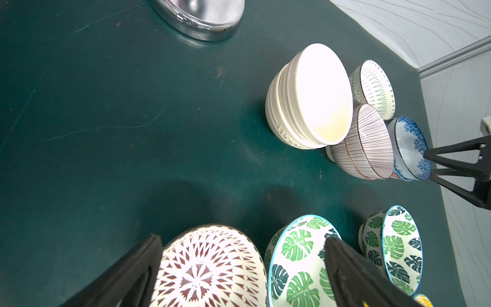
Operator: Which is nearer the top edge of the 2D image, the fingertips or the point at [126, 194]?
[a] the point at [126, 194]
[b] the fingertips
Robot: a
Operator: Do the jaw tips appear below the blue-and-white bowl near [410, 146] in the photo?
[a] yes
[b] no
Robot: a
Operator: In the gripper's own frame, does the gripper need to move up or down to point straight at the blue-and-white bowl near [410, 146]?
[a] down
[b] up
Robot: a
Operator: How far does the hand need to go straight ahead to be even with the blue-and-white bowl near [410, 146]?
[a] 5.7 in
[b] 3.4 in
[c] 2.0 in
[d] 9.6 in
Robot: d
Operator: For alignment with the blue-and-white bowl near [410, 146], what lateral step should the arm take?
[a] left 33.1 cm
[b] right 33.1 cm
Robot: b
